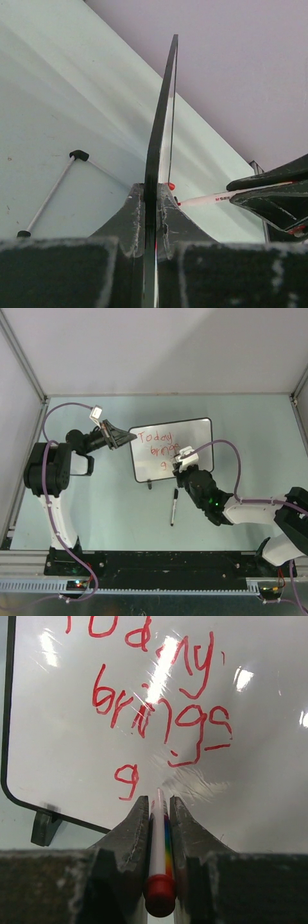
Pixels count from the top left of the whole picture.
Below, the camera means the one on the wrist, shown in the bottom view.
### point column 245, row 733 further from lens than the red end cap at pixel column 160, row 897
yep

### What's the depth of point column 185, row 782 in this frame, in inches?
It's roughly 8.5 inches from the lens.

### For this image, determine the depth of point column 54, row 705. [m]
0.217 metres, roughly.

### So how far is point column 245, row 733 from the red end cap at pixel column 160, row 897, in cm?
Somewhere around 14.9 centimetres.

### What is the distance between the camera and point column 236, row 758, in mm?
I'd say 201 millimetres.

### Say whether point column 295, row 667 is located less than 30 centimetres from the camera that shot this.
yep

